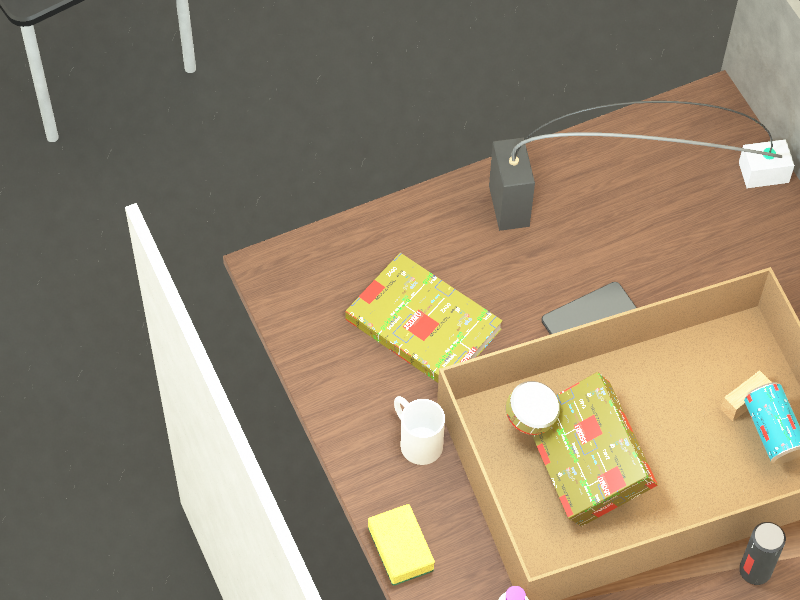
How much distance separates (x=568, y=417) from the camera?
3.273m

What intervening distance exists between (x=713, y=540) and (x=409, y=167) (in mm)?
1738

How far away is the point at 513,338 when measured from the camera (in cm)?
345.0

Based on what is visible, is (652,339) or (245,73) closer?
(652,339)

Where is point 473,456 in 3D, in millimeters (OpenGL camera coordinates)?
(118, -252, -3215)

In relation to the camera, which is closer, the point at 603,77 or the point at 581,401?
the point at 581,401

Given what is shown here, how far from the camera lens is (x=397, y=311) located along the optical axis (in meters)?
3.441

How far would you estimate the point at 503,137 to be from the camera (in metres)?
4.781

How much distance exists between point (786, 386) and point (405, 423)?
0.659 metres

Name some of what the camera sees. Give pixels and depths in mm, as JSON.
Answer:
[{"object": "can", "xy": [532, 407], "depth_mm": 3244}, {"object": "box", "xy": [593, 452], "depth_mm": 3234}]

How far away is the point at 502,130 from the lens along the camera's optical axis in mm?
4791

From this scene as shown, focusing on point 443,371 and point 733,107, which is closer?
point 443,371

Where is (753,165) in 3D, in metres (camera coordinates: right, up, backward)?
(0.632, 0.241, -3.574)

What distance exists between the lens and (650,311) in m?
3.360

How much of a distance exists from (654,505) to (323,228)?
0.776 metres

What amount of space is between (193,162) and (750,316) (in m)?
1.707

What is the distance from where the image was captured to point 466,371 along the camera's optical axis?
3309 millimetres

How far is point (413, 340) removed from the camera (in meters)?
3.412
